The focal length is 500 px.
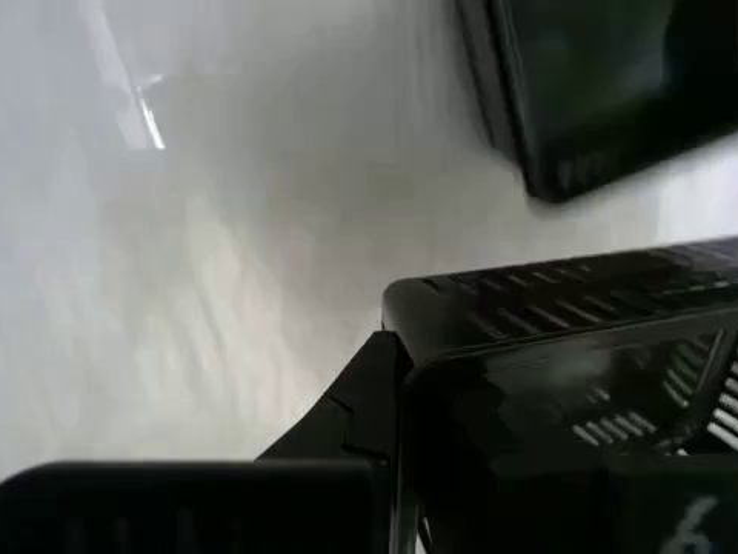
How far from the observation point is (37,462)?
219mm

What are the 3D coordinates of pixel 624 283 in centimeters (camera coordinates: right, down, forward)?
(5.8, 0.2, 11.5)

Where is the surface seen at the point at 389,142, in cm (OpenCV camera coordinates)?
(0.9, -5.8, 21.8)

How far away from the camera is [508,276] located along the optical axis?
0.123 m

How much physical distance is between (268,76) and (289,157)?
0.107ft

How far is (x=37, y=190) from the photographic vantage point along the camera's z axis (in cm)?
19.0

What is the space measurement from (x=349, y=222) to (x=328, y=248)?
1.5 cm

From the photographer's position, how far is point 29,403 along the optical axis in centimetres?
21.1

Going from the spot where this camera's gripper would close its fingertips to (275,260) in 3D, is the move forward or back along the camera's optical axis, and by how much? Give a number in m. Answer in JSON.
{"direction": "forward", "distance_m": 0.111}

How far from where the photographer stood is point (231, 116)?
20.0 cm

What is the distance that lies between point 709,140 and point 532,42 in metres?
0.082

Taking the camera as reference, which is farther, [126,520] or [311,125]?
[311,125]

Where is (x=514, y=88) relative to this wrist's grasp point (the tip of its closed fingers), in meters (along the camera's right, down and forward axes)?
(0.043, -0.086, 0.069)

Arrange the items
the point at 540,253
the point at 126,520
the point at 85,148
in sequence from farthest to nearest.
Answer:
1. the point at 540,253
2. the point at 85,148
3. the point at 126,520

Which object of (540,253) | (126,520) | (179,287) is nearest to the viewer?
(126,520)

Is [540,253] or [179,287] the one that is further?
[540,253]

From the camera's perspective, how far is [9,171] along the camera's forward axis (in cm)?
18.6

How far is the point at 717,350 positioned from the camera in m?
0.164

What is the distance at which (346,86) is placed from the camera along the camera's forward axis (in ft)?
0.679

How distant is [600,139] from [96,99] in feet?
0.716

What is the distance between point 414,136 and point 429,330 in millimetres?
142

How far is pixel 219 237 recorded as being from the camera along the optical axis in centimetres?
21.1

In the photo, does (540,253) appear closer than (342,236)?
No

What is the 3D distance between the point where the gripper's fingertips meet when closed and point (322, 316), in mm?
127

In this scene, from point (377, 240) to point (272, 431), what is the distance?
105mm

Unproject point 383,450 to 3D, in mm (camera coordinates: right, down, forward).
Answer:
(2, 21, 61)

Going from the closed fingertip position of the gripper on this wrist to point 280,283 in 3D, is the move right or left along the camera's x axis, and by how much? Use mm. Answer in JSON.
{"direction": "left", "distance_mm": 48}
